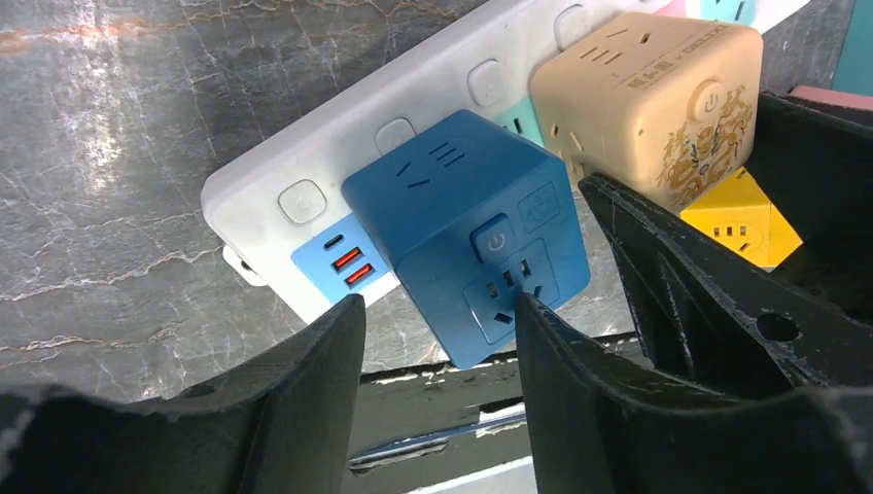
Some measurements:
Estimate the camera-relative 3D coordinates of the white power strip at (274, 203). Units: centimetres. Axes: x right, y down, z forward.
[-6.0, -1.6, 15.8]

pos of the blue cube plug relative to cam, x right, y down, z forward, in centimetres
[0.6, -1.4, 13.0]

